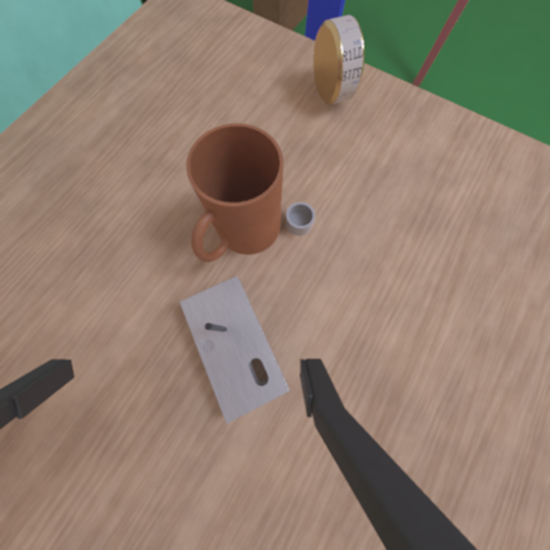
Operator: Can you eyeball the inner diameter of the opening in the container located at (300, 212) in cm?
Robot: 3 centimeters
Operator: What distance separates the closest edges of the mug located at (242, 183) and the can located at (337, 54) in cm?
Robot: 16 centimeters
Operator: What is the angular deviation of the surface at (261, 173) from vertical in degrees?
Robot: 0 degrees
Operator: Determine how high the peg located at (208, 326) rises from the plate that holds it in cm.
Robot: 6 centimeters
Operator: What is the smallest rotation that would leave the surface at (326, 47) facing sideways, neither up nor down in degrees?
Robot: 0 degrees
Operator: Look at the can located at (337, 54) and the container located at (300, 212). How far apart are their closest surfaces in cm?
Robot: 16 centimeters
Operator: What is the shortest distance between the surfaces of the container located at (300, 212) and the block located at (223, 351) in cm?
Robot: 9 centimeters
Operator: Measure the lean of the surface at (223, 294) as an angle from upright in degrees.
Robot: 90 degrees
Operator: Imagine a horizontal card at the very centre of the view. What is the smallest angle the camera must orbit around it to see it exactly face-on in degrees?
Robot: 14 degrees
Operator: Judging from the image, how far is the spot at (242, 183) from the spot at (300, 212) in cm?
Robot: 8 centimeters
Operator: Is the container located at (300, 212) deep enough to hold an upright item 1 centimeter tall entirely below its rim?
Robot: Yes
